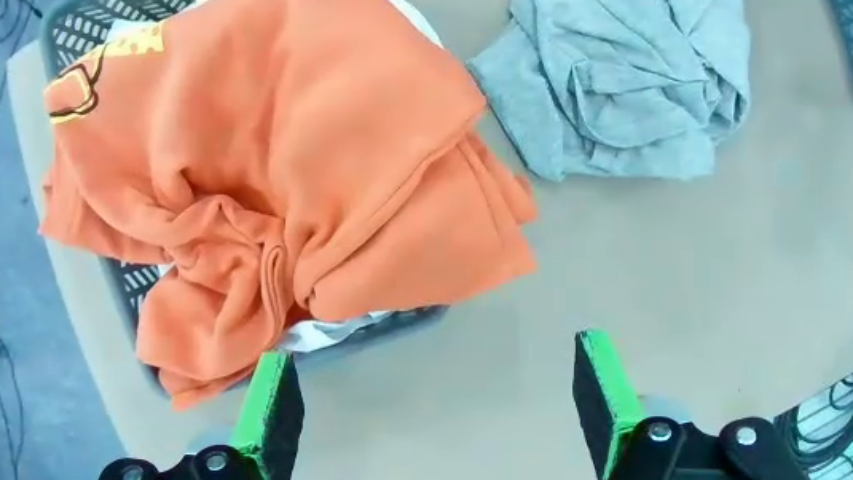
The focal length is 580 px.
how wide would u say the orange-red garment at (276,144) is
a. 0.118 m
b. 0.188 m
b. 0.188 m
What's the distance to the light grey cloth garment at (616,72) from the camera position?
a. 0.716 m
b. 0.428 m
b. 0.428 m
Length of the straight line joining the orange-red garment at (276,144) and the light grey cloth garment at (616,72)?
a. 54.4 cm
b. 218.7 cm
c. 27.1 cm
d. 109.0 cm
c. 27.1 cm
